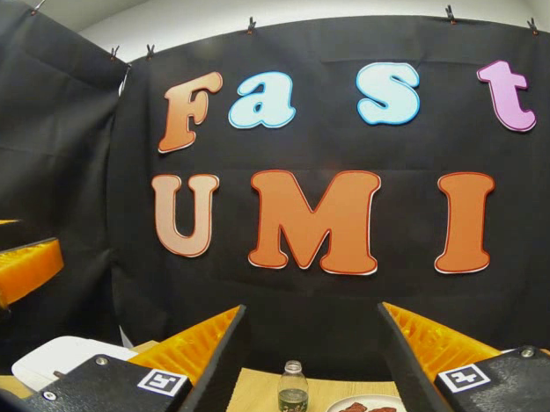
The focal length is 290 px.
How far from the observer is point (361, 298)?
725 millimetres

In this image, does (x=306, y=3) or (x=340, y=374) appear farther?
(x=306, y=3)

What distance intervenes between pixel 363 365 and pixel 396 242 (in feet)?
1.495

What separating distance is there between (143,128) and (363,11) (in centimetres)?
110.8

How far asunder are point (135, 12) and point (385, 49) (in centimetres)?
170.6

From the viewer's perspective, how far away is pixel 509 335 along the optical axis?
550mm

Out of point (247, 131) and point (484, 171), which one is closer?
point (484, 171)

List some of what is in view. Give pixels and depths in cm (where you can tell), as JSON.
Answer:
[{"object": "bottle", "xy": [293, 393], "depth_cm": 43.3}, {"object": "rice cooker", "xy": [52, 360]}]

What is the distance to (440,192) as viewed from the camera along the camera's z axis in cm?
67.6

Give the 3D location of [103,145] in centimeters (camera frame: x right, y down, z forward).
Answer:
(-83.0, -30.0, 113.3)

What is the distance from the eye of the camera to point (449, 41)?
0.688m

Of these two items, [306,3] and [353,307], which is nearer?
[353,307]

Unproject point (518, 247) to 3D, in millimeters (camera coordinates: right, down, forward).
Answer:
(694, 160, 581)

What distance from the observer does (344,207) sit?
749 millimetres

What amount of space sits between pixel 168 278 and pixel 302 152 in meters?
0.728

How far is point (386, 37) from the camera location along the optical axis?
2.510ft

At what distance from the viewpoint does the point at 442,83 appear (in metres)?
0.691

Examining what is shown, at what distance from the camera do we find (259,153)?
2.828ft
